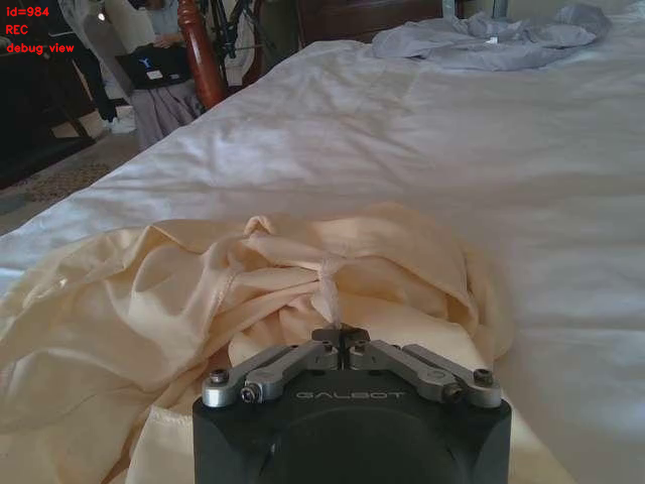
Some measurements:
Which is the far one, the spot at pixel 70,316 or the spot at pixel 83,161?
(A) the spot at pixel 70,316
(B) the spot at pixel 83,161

B

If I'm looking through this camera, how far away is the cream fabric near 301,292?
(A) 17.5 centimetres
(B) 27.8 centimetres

B

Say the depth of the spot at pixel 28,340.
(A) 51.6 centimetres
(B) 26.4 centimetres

B

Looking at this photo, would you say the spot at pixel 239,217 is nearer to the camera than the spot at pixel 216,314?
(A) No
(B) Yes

A

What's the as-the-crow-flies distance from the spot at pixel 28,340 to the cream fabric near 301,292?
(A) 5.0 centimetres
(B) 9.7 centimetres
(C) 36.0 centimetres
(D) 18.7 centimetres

D

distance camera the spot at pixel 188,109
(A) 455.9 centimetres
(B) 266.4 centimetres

B

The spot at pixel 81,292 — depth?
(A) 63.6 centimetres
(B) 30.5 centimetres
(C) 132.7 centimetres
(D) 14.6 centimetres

B

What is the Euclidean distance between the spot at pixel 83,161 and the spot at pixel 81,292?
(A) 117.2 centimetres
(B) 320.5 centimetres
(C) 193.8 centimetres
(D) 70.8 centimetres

B

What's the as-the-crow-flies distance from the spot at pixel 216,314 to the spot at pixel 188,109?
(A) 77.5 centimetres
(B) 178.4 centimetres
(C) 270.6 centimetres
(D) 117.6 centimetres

C

